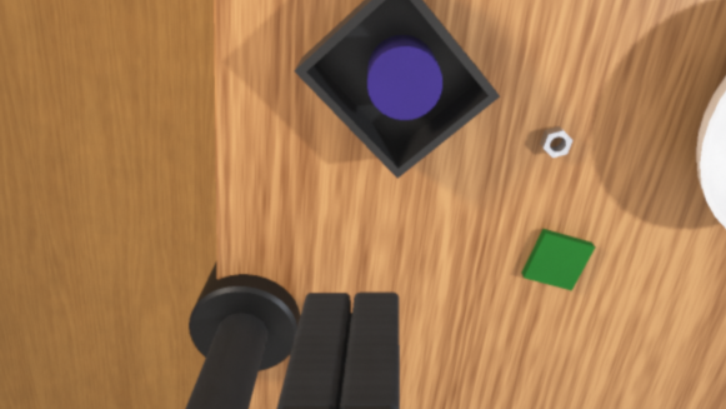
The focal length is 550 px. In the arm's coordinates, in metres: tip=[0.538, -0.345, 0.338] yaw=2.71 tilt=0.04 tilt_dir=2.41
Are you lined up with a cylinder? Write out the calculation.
Cylinder: pixel (404, 78)
Where the gripper would land: (369, 46)
Offset right in the picture ~ 0.022 m
Offset up in the picture ~ -0.012 m
Picture right, in the arm's axes = (cos(yaw), sin(yaw)) = (cos(2.71), sin(2.71)) = (-0.908, 0.418)
Picture up, in the arm's axes = (-sin(yaw), cos(yaw)) = (-0.418, -0.908)
Move = offset right * picture right + offset up * picture up = 0.022 * (-0.908, 0.418) + (-0.012) * (-0.418, -0.908) = (-0.015, 0.020) m
New position = tip + move = (0.538, -0.345) + (-0.015, 0.020) = (0.523, -0.325) m
Length of the move = sqrt((-0.015)**2 + 0.020**2) = 0.025 m
Lined up (within 0.02 m)? 0.025 >= 0.02, so no
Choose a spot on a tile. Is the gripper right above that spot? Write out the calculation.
Tile: pixel (557, 259)
Where the gripper would land: (369, 46)
Offset right in the picture ~ 0.150 m
Offset up in the picture ~ -0.175 m
Picture right, in the arm's axes = (cos(yaw), sin(yaw)) = (cos(2.71), sin(2.71)) = (-0.908, 0.418)
Picture up, in the arm's axes = (-sin(yaw), cos(yaw)) = (-0.418, -0.908)
Move = offset right * picture right + offset up * picture up = 0.150 * (-0.908, 0.418) + (-0.175) * (-0.418, -0.908) = (-0.063, 0.222) m
New position = tip + move = (0.538, -0.345) + (-0.063, 0.222) = (0.475, -0.123) m
Length of the move = sqrt((-0.063)**2 + 0.222**2) = 0.231 m
Lined up (within 0.02 m)? 0.231 >= 0.02, so no
